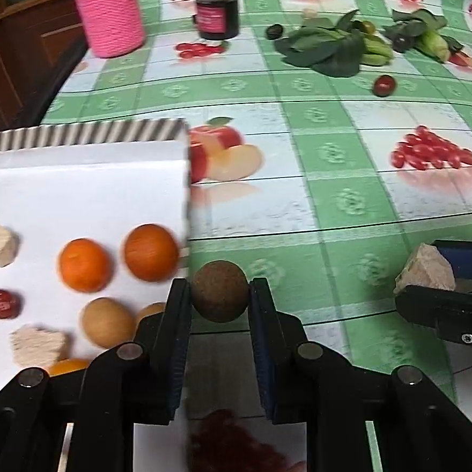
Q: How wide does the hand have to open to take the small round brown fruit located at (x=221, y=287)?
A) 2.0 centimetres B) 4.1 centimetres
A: A
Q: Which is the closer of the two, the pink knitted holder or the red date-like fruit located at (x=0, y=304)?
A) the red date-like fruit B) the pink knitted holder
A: A
